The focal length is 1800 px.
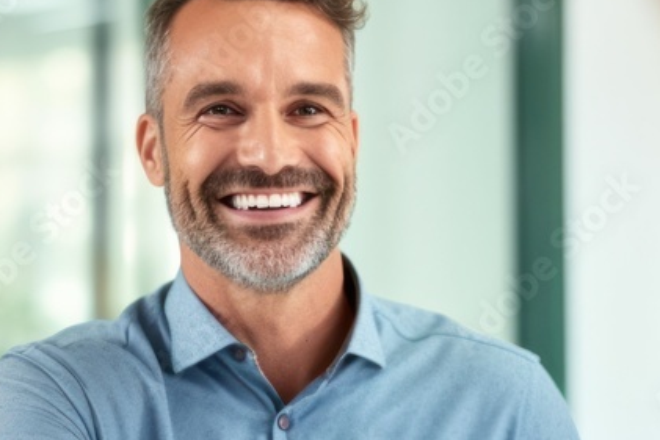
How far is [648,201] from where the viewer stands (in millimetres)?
5025

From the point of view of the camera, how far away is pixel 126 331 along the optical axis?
86.4 inches

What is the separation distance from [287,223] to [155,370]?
253 mm

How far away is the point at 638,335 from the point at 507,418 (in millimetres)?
2904

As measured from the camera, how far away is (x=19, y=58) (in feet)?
13.7

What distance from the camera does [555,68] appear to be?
203 inches

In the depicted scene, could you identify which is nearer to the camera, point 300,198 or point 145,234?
point 300,198

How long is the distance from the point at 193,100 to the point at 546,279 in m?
2.96

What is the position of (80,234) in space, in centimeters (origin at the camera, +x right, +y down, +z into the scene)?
(-58, 3, 421)

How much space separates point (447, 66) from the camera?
5006 mm

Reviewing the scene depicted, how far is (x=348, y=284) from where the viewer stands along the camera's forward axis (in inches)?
92.3

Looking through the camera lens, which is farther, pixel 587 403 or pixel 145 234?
pixel 587 403

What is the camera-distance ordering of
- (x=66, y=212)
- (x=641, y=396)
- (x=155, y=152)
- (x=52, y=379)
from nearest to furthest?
(x=52, y=379) → (x=155, y=152) → (x=66, y=212) → (x=641, y=396)

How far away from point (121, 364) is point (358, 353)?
289 mm

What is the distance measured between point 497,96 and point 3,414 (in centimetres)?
333

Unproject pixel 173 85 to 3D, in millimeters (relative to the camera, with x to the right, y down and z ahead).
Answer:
(-200, -172, 2308)

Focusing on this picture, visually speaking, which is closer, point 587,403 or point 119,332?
point 119,332

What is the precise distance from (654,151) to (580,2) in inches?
20.1

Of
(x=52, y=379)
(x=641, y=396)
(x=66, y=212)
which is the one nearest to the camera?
(x=52, y=379)

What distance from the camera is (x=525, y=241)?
5.12 metres

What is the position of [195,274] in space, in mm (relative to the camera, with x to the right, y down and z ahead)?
(-170, 69, 2270)

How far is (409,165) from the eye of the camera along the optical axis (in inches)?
193

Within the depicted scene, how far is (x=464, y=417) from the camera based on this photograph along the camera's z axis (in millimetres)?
2190
